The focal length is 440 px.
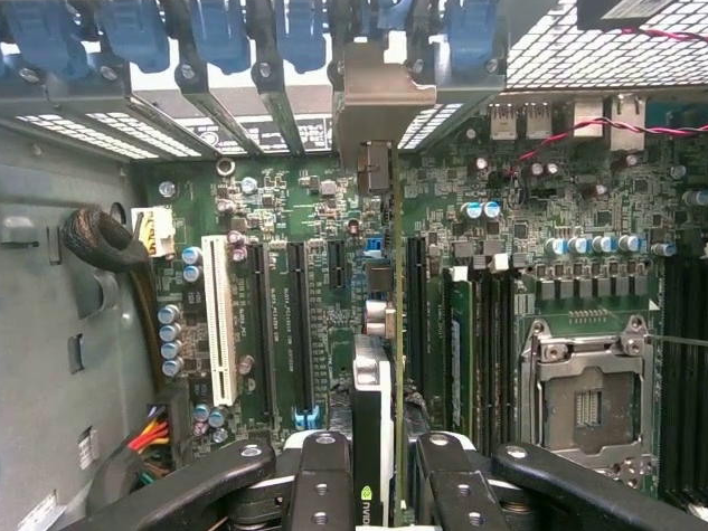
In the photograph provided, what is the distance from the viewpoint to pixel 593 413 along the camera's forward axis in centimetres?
24.3

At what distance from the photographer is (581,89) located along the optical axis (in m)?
0.195

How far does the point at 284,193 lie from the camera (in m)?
0.226

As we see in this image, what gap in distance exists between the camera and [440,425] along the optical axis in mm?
239

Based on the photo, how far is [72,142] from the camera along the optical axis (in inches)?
6.33

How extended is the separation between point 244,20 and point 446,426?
0.213 metres

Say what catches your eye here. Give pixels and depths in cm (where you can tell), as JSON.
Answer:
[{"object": "green motherboard", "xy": [521, 220], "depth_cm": 23.3}, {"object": "gpu", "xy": [376, 367]}, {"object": "pale silver bracket", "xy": [370, 103], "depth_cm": 11.7}]

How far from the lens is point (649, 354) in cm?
24.1

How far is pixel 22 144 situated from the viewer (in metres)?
0.144

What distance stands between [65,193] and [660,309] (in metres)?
0.295

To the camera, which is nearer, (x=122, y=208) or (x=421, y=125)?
(x=421, y=125)

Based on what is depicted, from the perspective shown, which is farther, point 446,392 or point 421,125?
point 446,392

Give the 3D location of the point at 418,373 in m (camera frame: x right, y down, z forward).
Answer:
(0.035, 0.058, 0.235)

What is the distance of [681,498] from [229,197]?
0.299 meters

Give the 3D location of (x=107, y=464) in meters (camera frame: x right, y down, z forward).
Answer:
(-0.100, 0.081, 0.175)

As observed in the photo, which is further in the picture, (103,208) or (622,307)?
(622,307)

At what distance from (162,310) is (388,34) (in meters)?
0.171

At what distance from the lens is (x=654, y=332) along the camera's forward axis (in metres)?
0.242
